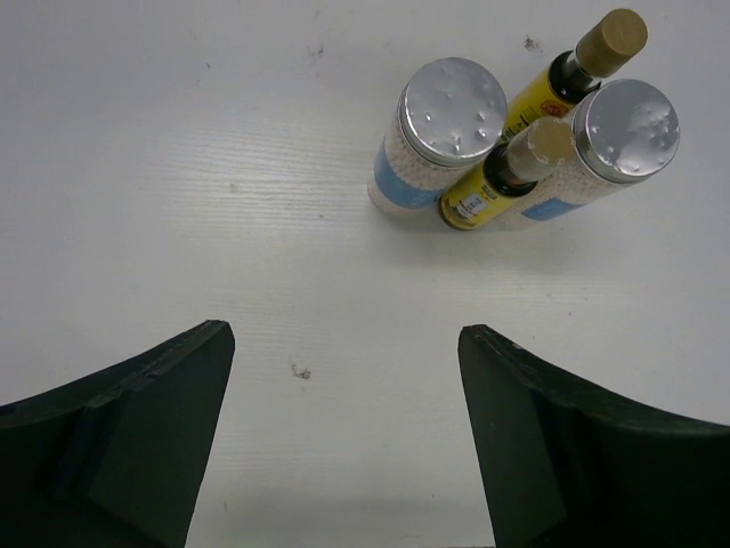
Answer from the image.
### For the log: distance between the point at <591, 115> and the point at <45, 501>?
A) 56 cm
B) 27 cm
B) 27 cm

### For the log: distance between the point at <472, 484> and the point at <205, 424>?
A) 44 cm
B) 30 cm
B) 30 cm

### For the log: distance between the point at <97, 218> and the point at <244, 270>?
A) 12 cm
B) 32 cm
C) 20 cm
A) 12 cm

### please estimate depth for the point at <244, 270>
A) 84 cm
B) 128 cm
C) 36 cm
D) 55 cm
C) 36 cm

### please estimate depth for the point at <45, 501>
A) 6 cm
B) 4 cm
A) 6 cm

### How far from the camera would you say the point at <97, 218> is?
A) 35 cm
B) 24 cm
A) 35 cm

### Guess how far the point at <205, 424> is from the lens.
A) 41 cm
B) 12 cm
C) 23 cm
B) 12 cm

